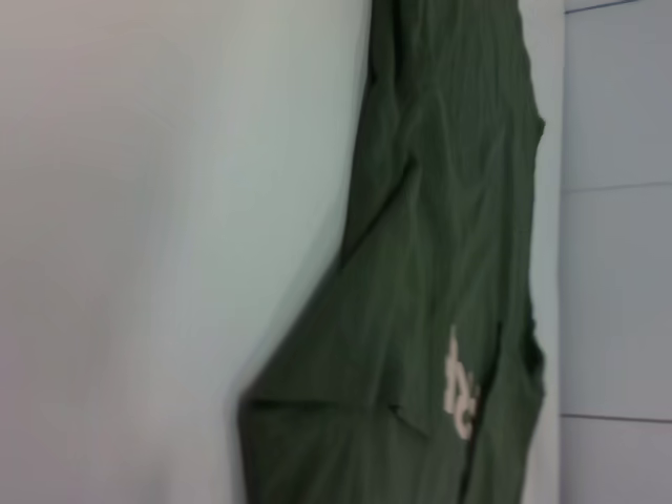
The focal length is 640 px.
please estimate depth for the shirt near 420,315 35.3 cm.
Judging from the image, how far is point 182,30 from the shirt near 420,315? 21.5 cm.
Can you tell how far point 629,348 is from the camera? 94.5 cm.
